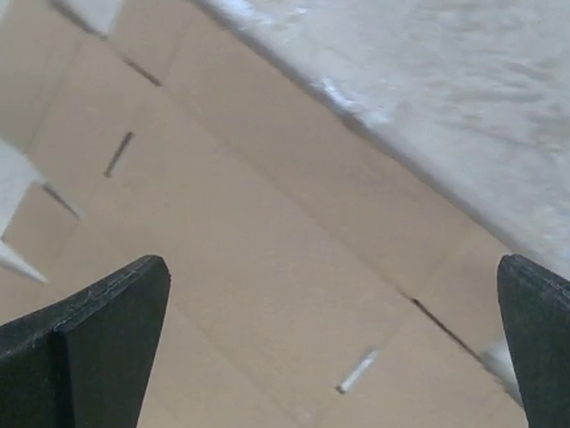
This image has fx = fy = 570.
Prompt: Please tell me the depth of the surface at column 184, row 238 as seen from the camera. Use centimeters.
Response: 31.3 cm.

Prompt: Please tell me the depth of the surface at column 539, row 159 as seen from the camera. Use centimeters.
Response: 23.8 cm.

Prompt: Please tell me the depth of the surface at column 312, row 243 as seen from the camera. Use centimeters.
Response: 28.3 cm.

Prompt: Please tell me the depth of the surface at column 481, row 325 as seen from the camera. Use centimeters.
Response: 25.1 cm.

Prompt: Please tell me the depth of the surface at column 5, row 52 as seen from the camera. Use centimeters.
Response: 36.1 cm.

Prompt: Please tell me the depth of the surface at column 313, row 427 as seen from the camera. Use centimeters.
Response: 28.7 cm.

